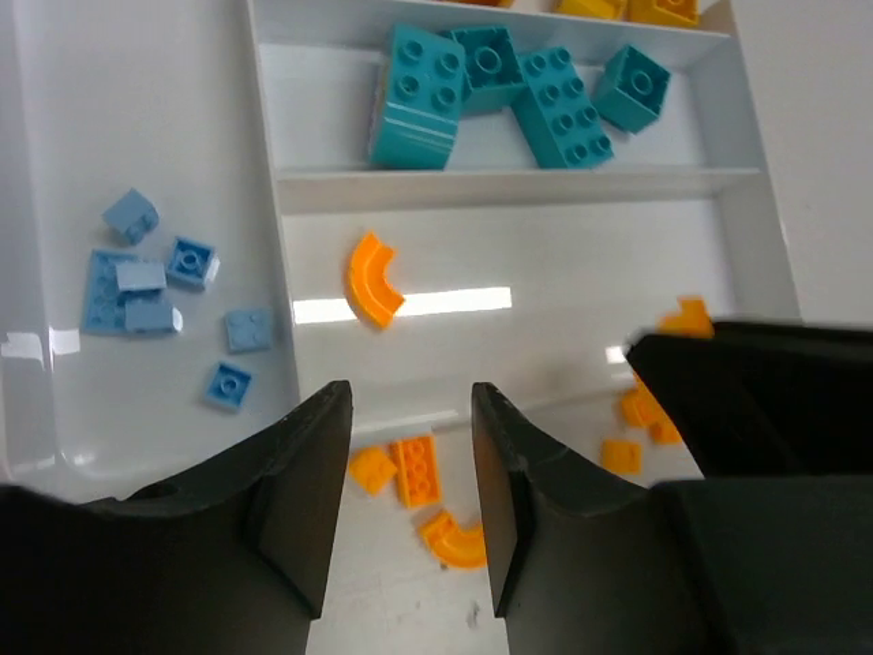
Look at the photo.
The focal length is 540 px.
Scanning the photo from top to bottom, do you reach the curved orange lego at pixel 374,296 before the small orange brick at pixel 371,467?
Yes
Counting pixel rows from the top of the image, which of the small orange brick at pixel 371,467 or the curved orange lego at pixel 374,296 has the lower row index?
The curved orange lego
